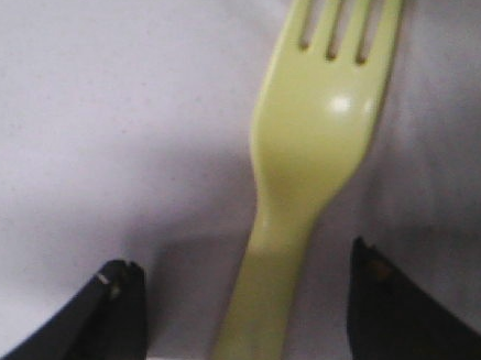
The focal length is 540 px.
[request] State the distance between the gripper fingertips and the fork. Round it.
[reply] Approximately 5 centimetres
